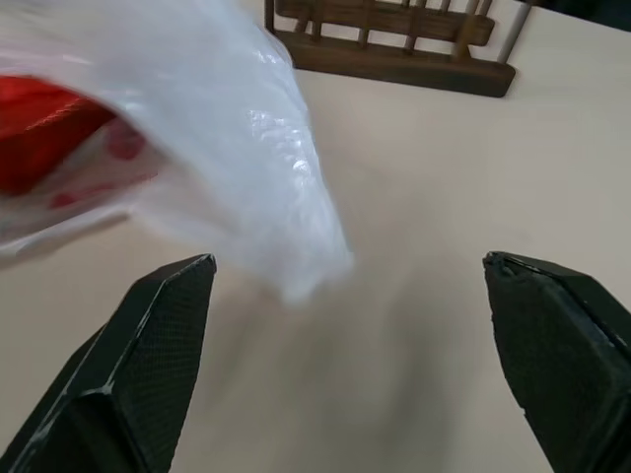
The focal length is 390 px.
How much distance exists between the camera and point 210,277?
0.100 m

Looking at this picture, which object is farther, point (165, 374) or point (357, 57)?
point (357, 57)

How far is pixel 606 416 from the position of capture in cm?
5.8

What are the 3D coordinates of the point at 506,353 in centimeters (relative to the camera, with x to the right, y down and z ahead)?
(4.6, 2.7, 8.9)

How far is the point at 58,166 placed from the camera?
19.5cm

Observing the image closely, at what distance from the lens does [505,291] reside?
0.090 m

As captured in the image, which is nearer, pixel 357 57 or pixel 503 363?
pixel 503 363

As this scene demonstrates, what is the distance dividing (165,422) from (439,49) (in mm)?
373

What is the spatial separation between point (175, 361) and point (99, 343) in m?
0.017

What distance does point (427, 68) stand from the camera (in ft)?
0.991

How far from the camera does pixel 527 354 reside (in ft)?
0.259

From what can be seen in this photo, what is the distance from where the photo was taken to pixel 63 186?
19.2 centimetres

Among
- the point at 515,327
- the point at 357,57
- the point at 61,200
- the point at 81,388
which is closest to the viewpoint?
the point at 81,388

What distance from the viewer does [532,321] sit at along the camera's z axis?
3.04 inches

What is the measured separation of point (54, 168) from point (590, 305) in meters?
0.223

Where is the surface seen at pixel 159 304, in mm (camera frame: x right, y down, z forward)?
(-27, 12, 69)

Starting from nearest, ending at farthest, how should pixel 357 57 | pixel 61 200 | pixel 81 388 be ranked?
pixel 81 388 < pixel 61 200 < pixel 357 57

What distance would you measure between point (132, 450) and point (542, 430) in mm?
74

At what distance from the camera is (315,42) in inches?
11.78

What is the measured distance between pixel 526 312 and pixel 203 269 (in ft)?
0.240

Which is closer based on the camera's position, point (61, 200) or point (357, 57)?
point (61, 200)

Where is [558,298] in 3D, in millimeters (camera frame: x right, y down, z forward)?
(46, 11, 70)
